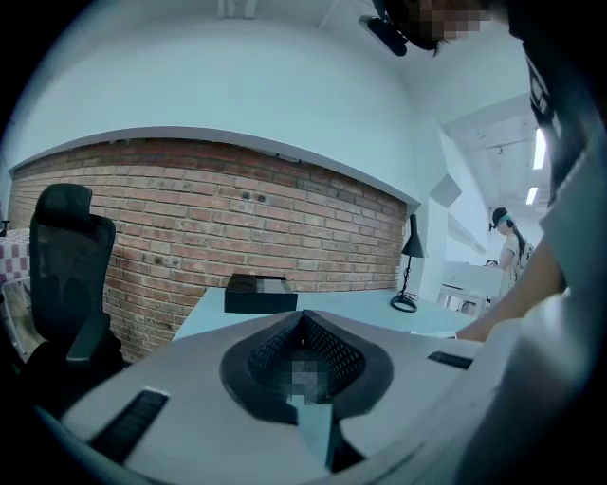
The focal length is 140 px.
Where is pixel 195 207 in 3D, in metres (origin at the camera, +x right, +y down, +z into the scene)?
(-0.470, -0.141, 0.523)

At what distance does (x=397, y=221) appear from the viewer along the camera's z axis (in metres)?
0.930

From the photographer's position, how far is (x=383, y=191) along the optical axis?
867mm

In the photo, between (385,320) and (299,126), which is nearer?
(385,320)

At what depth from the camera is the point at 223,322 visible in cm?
34.7

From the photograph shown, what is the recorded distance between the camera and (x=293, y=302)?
0.478 meters

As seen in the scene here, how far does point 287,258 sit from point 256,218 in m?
0.235

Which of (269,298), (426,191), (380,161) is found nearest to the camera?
(269,298)

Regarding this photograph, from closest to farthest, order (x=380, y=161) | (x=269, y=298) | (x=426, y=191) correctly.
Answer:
(x=269, y=298)
(x=380, y=161)
(x=426, y=191)

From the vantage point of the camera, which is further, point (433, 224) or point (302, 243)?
point (433, 224)

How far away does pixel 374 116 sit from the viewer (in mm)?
666

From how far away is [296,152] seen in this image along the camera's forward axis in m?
0.566

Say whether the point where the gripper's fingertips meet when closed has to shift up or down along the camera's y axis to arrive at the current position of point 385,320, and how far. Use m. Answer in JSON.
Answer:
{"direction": "down", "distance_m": 0.262}

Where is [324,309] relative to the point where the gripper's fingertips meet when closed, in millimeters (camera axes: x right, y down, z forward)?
(74, 227, 434)

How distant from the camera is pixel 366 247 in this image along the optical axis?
0.832 m

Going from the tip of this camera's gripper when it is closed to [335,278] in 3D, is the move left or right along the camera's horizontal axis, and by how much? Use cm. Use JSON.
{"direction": "right", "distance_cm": 16.1}

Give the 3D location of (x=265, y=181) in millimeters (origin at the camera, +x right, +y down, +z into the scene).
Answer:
(-182, -273, 618)

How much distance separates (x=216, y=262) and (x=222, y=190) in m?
0.318

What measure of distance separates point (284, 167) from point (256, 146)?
0.161 metres

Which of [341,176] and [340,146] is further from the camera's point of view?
[341,176]

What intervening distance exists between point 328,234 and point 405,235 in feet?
2.221

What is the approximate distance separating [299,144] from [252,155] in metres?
0.228

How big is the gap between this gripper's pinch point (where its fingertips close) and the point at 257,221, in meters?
0.570

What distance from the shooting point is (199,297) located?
1.769 feet

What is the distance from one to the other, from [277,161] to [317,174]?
21.3 cm

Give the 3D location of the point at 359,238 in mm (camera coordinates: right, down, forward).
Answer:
(326, -14, 812)

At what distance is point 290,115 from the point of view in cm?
50.4
